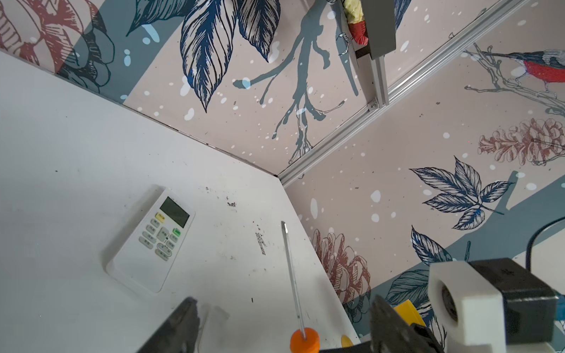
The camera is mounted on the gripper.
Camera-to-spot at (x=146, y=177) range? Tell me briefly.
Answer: Maybe 32.6cm.
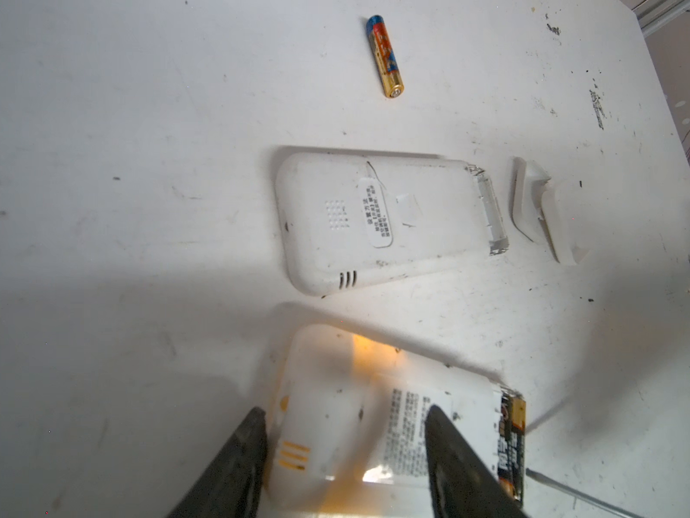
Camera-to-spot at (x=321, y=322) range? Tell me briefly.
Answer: Maybe 11.9cm.
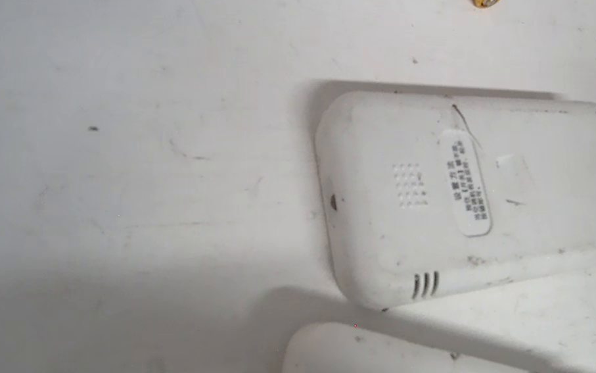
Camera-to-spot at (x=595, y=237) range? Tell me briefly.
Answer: Maybe 12.7cm.
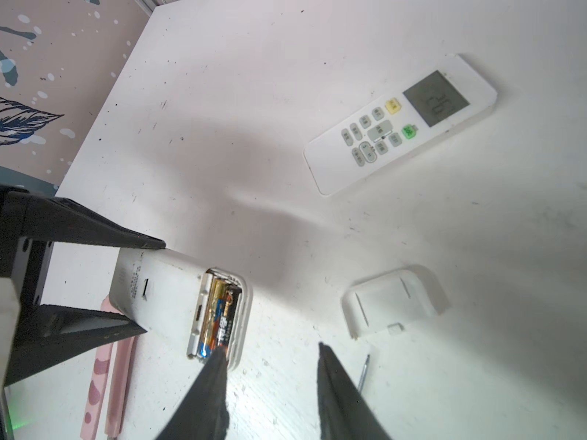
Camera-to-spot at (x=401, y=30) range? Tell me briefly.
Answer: Maybe 23.5cm.
